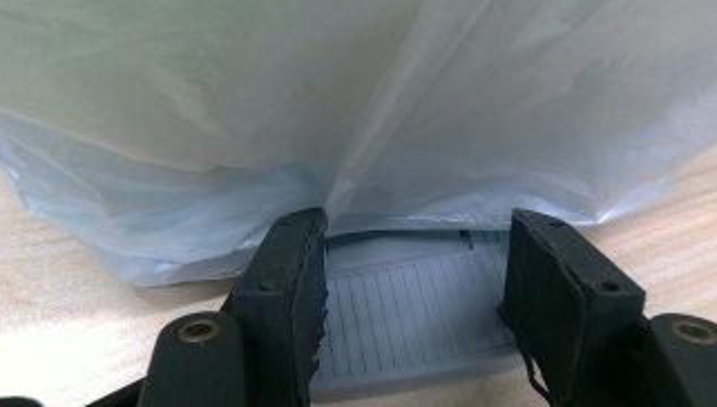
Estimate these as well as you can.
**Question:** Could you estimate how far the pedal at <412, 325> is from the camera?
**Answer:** 0.100m

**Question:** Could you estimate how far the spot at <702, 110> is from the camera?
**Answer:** 0.095m

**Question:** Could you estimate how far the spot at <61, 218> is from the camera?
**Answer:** 0.097m

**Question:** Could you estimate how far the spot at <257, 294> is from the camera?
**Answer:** 0.070m

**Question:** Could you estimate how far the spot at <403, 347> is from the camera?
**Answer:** 0.097m

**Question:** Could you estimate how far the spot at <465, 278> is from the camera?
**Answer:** 0.108m

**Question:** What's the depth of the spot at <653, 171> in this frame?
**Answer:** 0.107m

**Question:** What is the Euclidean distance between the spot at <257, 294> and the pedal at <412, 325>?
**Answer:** 0.042m

